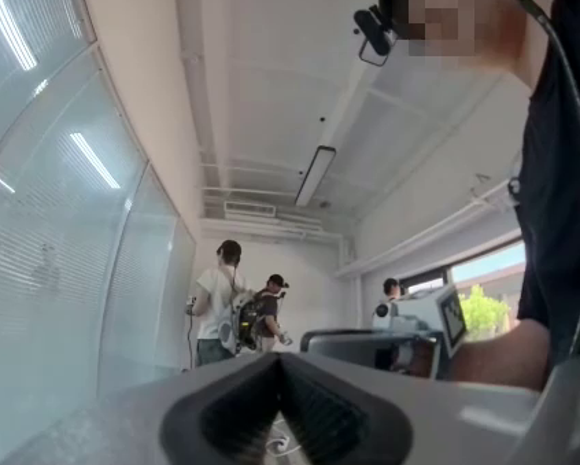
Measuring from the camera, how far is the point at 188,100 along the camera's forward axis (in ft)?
7.976

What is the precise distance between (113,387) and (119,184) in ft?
5.462

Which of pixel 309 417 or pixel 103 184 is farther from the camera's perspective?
pixel 103 184

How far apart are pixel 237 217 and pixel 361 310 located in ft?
9.937

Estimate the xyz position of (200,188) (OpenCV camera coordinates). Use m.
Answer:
(-1.661, -0.854, 3.660)

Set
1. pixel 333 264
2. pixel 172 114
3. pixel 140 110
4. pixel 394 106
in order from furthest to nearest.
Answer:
pixel 333 264, pixel 394 106, pixel 172 114, pixel 140 110

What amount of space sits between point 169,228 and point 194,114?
1.715 metres

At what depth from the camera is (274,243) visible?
14.505 ft

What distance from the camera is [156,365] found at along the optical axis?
1.866m

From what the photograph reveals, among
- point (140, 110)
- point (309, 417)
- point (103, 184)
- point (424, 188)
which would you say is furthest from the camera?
point (424, 188)

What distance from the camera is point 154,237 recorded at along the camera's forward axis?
1.959 m

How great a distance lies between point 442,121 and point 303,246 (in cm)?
334.7

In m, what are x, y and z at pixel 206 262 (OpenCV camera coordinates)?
(-1.626, 0.578, 3.787)

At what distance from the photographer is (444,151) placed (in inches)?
105.29

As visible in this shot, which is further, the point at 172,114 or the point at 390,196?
the point at 390,196

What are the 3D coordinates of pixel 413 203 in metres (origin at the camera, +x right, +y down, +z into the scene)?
(2.019, -0.491, 3.196)

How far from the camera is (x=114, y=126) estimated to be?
44.50 inches

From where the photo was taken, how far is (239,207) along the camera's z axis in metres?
3.831

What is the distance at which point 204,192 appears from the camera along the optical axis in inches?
157.88

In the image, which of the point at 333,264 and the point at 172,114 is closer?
the point at 172,114

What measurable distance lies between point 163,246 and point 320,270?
3.096 metres

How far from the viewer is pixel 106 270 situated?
1165mm

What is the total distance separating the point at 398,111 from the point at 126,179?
10.544 ft
